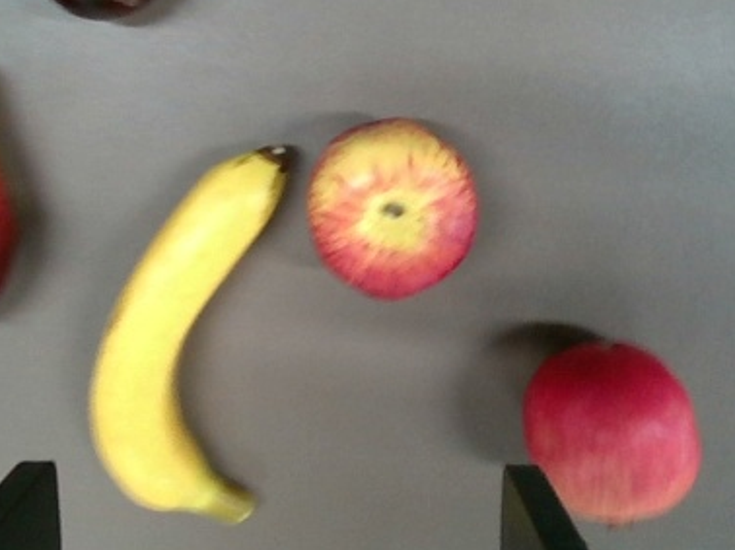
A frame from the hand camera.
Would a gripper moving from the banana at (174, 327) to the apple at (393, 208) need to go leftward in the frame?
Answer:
No
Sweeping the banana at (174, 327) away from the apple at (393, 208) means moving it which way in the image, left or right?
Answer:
Left
